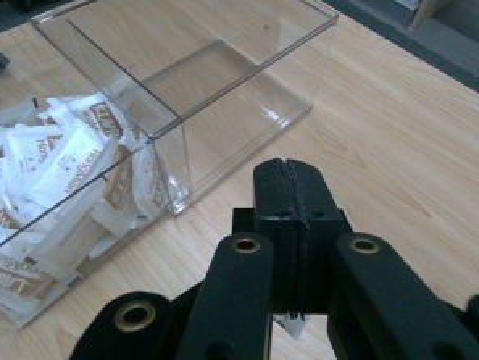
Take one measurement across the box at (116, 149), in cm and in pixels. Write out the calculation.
True span: about 17.2 cm
Edges: (33, 33), (163, 214)
Span in the image = sqrt((163 - 33)^2 + (214 - 33)^2) = 223 px
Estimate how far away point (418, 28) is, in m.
1.495
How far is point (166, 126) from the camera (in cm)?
21.5
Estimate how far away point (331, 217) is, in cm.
8.1
